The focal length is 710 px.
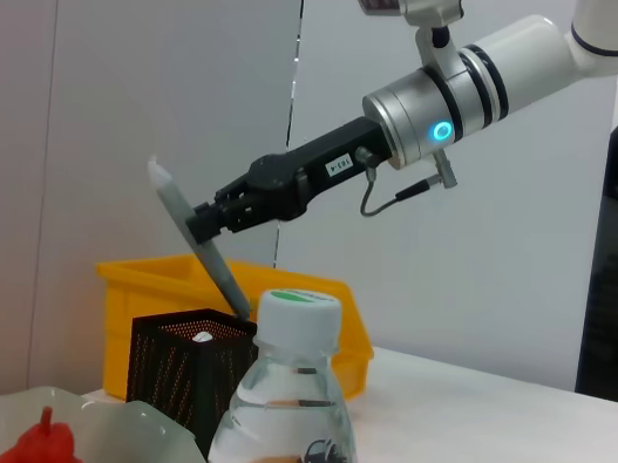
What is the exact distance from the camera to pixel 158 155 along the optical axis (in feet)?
2.438

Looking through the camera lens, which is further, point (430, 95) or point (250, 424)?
point (430, 95)

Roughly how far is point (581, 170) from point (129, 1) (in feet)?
1.780

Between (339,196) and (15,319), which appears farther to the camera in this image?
(339,196)

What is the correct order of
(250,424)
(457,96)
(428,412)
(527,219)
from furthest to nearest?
(527,219)
(428,412)
(457,96)
(250,424)

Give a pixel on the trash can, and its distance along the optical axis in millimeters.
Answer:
(167,287), 591 millimeters

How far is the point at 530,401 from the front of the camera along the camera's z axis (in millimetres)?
765

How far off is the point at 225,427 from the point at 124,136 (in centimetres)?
48.1

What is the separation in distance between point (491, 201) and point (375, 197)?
147 millimetres

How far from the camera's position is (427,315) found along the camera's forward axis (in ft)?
3.030

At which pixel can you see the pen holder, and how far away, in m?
(183, 369), 0.458 m

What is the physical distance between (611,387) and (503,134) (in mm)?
1588

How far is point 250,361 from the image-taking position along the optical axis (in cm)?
48.3

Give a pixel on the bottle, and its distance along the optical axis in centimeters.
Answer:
[289, 428], 25.5 centimeters

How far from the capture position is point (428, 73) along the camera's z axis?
1.660 feet

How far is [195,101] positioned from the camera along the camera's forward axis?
78.4 cm

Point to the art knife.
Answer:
(198, 242)

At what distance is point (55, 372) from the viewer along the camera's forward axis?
0.660m

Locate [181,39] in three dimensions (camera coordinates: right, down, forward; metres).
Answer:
(-0.135, -0.204, 0.752)

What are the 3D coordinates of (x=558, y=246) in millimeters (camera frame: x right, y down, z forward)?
(299, 18, 867)

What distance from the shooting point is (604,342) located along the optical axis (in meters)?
2.210
